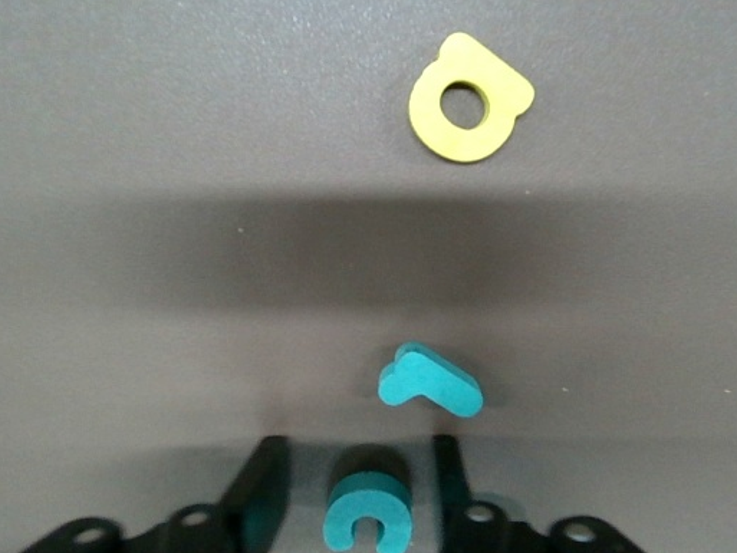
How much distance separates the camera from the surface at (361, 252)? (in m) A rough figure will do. 0.14 meters
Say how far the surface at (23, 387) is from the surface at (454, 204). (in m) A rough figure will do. 0.12 meters
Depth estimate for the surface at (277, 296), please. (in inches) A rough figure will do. 6 inches
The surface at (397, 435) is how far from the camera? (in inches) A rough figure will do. 6 inches
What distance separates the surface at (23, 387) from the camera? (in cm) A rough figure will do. 15 centimeters
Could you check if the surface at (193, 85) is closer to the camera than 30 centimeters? yes
